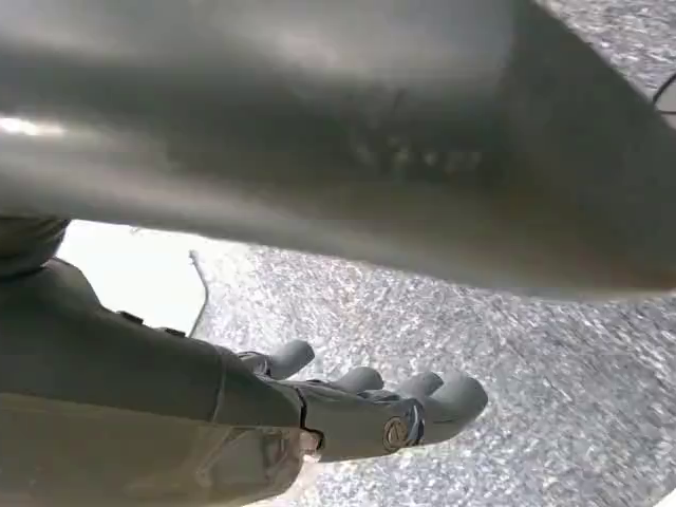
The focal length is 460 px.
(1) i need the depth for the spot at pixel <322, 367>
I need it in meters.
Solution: Somewhere near 0.914 m.
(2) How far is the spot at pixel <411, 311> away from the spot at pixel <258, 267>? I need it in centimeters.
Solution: They're about 49.7 cm apart.
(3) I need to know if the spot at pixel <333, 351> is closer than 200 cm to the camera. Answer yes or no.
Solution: yes
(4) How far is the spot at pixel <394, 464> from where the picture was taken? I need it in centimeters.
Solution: That's 74.0 cm.
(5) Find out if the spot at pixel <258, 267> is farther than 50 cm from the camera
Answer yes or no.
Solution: yes
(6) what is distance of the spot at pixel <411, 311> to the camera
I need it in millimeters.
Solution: Looks like 767 mm.
